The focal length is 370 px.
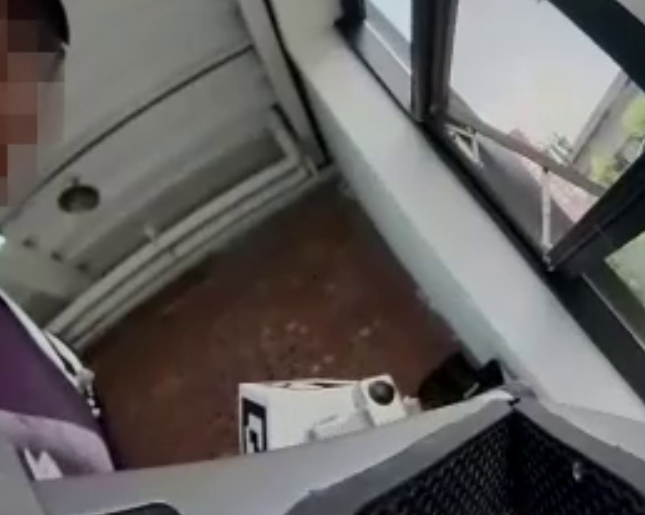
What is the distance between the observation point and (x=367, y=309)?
208.5 centimetres

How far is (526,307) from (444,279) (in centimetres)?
31.5

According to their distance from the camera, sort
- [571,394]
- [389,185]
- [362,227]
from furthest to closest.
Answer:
[362,227] > [389,185] > [571,394]

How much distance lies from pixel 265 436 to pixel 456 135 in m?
1.186

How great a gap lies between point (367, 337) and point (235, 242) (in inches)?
37.60

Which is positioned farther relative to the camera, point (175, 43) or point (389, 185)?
point (175, 43)

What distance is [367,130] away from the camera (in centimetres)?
131.1

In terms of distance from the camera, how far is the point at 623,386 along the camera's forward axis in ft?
2.815

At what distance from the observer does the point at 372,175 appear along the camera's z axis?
4.384 ft

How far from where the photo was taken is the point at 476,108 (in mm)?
1125

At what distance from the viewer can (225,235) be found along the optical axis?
7.670 ft

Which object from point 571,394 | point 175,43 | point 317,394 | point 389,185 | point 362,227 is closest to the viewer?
point 317,394

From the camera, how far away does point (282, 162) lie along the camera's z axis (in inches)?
80.95

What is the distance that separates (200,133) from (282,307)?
1.007m

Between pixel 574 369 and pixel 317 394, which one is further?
pixel 574 369

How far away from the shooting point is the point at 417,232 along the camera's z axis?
1.210 m

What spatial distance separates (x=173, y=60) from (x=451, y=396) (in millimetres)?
1765

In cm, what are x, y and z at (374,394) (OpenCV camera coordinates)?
(2.6, 8.0, 22.1)

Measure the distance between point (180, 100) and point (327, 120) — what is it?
0.752 metres

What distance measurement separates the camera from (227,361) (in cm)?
221.3

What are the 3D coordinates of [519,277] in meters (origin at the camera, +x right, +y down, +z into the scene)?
(0.581, 0.072, 1.038)

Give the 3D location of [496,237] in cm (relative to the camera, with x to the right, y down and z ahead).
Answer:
(53.0, -5.8, 108.9)

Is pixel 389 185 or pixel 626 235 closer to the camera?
pixel 626 235
